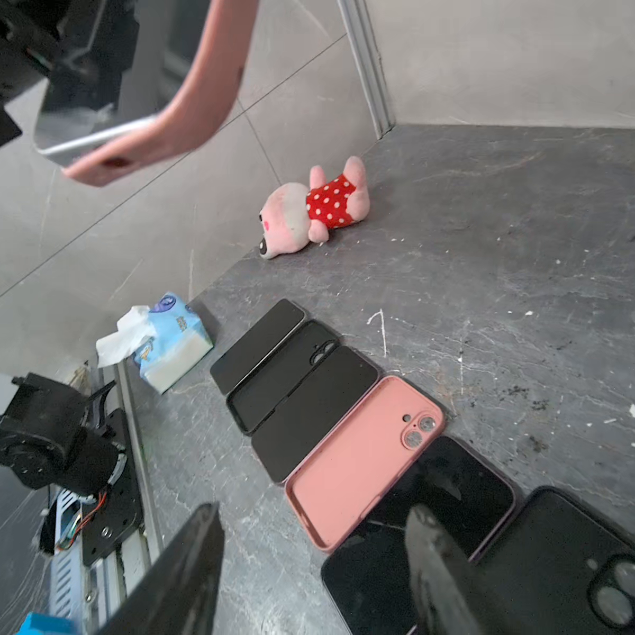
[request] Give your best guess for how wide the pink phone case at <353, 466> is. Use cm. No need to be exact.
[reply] roughly 7 cm
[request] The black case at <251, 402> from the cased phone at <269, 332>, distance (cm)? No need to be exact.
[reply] roughly 10 cm
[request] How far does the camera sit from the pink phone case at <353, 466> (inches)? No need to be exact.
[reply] roughly 13 in
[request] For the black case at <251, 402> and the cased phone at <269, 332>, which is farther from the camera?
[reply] the cased phone
